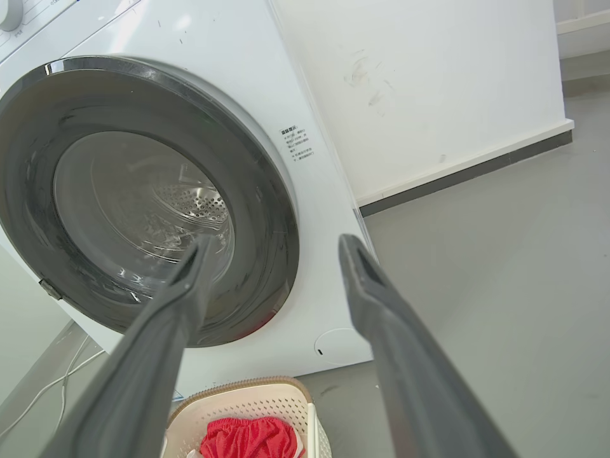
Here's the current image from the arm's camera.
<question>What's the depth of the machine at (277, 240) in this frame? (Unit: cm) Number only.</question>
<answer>43.2</answer>
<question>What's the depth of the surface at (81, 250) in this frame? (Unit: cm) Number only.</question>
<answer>53.0</answer>
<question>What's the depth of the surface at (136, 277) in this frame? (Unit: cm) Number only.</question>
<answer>58.3</answer>
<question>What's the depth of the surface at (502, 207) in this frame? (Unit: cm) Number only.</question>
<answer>93.9</answer>
